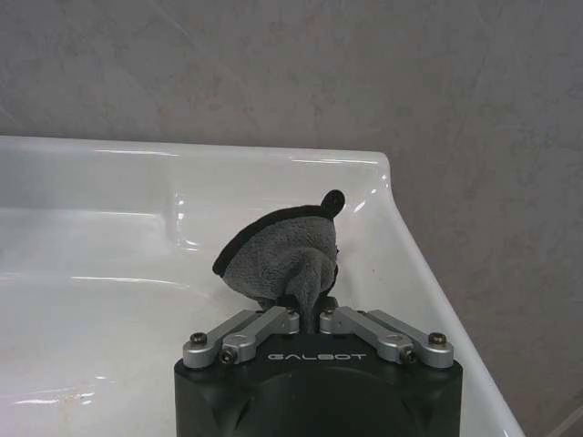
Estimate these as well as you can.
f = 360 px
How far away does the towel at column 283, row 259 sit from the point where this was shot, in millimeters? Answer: 188 mm
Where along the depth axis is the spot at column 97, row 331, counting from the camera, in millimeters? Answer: 306 mm
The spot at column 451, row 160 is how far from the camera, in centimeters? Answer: 40.2 cm
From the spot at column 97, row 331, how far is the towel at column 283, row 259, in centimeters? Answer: 21.4 cm
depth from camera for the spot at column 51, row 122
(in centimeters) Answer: 34.1 cm
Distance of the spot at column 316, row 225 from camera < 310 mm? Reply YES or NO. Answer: YES
